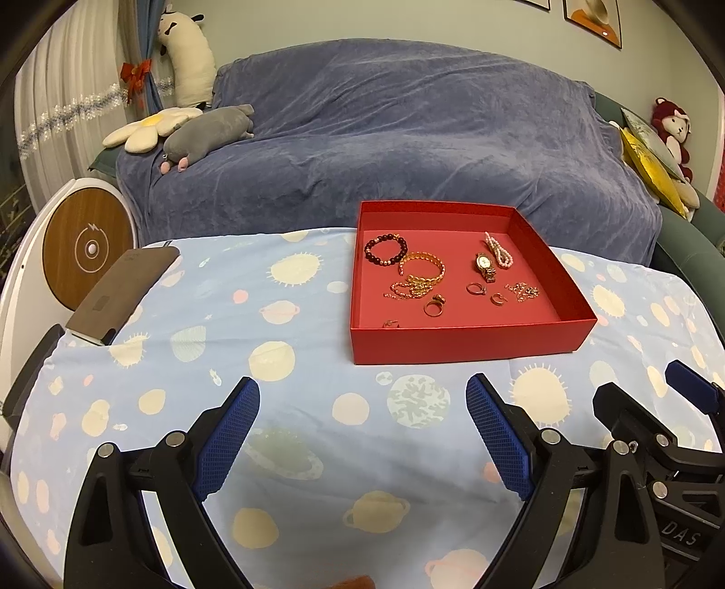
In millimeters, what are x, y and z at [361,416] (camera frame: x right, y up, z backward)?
(-2, -88, -211)

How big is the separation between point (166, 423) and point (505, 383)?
0.313m

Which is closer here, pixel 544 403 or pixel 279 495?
pixel 279 495

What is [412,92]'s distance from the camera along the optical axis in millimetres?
892

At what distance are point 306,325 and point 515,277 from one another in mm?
265

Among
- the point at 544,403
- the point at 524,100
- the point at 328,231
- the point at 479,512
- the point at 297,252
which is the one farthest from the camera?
the point at 524,100

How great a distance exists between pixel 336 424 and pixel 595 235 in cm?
101.4

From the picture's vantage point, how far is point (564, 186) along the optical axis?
0.676m

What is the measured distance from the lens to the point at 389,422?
206mm

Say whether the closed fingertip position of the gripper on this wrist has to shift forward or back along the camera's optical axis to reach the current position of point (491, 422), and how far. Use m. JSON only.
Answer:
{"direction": "back", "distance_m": 0.050}

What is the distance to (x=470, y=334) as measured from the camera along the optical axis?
0.214 m

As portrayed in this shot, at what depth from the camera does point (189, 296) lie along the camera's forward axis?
12.39 inches

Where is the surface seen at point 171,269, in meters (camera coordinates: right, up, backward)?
(-0.297, 0.055, -0.358)

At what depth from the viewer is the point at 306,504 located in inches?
6.23

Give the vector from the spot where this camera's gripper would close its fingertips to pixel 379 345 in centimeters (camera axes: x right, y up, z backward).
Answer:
(1.3, 0.3, -9.4)

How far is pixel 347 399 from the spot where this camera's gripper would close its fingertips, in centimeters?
10.2

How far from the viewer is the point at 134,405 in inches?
7.92

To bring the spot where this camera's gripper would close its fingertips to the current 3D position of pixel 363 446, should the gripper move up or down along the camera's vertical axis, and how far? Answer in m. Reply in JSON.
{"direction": "down", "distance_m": 0.072}

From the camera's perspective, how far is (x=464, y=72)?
0.863 meters

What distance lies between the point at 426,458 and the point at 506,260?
0.275 metres

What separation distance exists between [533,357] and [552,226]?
2.342 feet

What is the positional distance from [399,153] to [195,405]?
797 millimetres

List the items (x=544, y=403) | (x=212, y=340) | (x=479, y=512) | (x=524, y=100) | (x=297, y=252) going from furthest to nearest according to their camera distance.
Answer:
(x=524, y=100) > (x=297, y=252) > (x=212, y=340) > (x=544, y=403) > (x=479, y=512)

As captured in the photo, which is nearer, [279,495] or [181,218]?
[279,495]

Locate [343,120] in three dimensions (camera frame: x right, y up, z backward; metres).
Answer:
(-0.085, 0.749, -0.964)

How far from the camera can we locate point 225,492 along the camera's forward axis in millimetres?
159

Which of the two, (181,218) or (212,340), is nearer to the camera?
(212,340)
